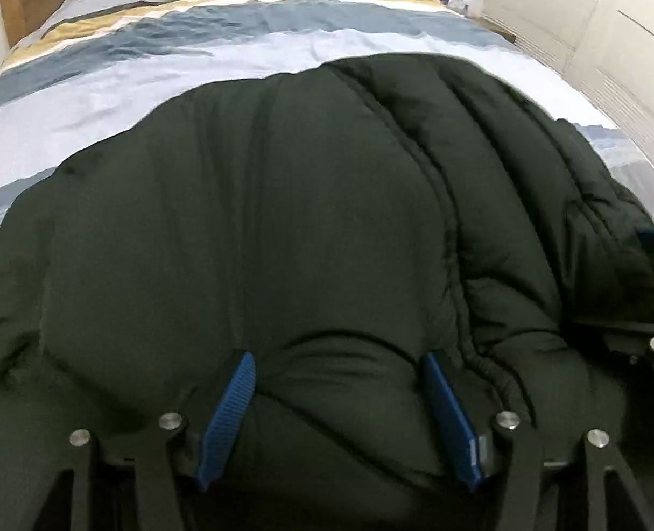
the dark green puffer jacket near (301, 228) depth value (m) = 0.119
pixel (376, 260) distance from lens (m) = 0.116
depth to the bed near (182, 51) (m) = 0.412
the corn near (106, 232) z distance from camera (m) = can't see any corn
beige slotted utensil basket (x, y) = not in view
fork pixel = fork not found
